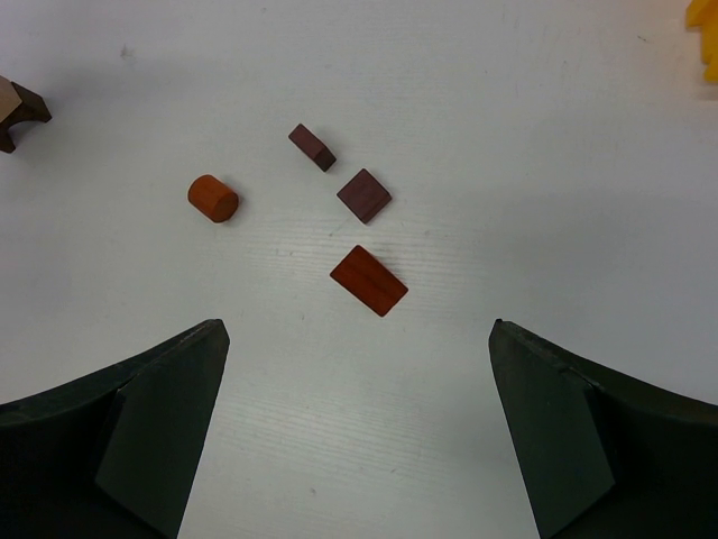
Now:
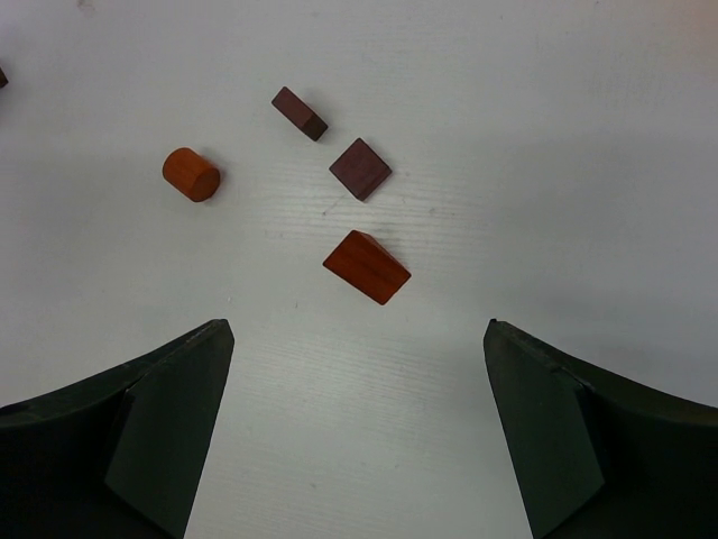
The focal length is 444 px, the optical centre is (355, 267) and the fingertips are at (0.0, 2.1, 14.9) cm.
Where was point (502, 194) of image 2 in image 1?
[489, 219]
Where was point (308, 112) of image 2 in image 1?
[320, 145]
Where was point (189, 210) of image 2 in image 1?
[209, 230]
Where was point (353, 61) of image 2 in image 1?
[360, 104]
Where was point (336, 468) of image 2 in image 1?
[335, 473]
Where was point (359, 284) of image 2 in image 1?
[361, 295]
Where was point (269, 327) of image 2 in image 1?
[277, 337]
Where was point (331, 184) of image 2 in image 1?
[338, 209]
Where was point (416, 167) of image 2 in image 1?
[414, 195]
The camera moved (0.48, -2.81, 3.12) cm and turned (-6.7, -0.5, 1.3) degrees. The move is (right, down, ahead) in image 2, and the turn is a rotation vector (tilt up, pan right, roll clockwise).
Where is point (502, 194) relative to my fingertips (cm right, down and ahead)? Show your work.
Same point in image 1: (489, 219)
Lens distortion: small
Without the rotation = (489, 219) rotated by (6.7, 0.5, -1.3) degrees = (494, 162)
Disparity in y = 162 - 194 = -32 px
Pixels from centre = 162 - 267 = -105 px
Depth = (focal length * move down - pixels from centre * move ahead) / disparity = (444 * (-2.81) - (-105) * 3.12) / (-32) = (-1247.64 - (-327.6)) / (-32) = -920.04 / (-32) = 28.8 cm
Right of the camera = (x - centre x) * depth / focal length = (502 - 355) * 28.8 / 444 = 9.5 cm
Down from the camera = (y - centre y) * depth / focal length = (194 - 267) * 28.8 / 444 = -4.7 cm
From the fingertips = (right, down, depth) - fingertips = (9.5, -4.7, 28.8) - (0.0, 2.1, 14.9) = (9.5, -6.8, 13.9) cm
If I closed now, would that point be between the fingertips? no
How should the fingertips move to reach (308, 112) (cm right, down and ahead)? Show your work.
Same point in image 1: (320, 145)
Lens distortion: small
Without the rotation = (320, 145) rotated by (6.7, 0.5, -1.3) degrees = (319, 88)
Disparity in y = 88 - 112 = -24 px
Pixels from centre = 88 - 267 = -179 px
Depth = (focal length * move down - pixels from centre * move ahead) / disparity = (444 * (-2.81) - (-179) * 3.12) / (-24) = (-1247.64 - (-558.48)) / (-24) = -689.16 / (-24) = 28.7 cm
Right of the camera = (x - centre x) * depth / focal length = (308 - 355) * 28.7 / 444 = -3.0 cm
Down from the camera = (y - centre y) * depth / focal length = (112 - 267) * 28.7 / 444 = -10.0 cm
From the fingertips = (right, down, depth) - fingertips = (-3.0, -10.0, 28.7) - (0.0, 2.1, 14.9) = (-3.0, -12.1, 13.8) cm
If I closed now, would that point be between the fingertips? no
